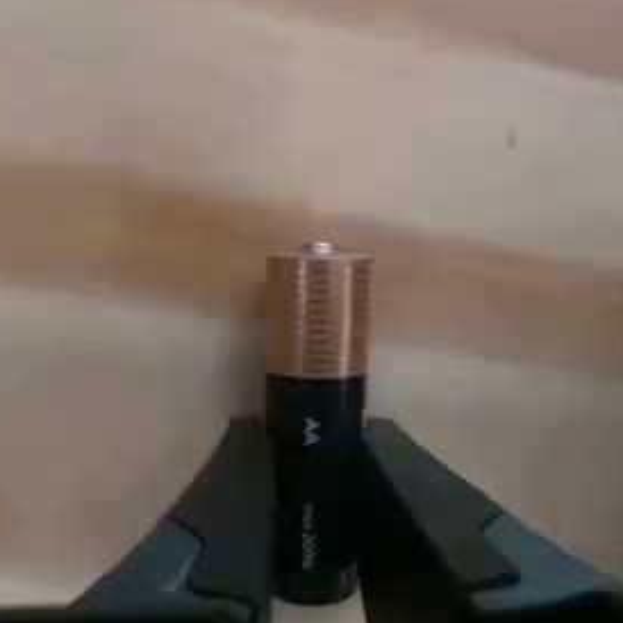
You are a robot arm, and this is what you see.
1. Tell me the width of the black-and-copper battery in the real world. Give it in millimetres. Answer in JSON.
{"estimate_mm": 13}
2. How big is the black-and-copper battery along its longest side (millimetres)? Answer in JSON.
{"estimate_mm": 50}
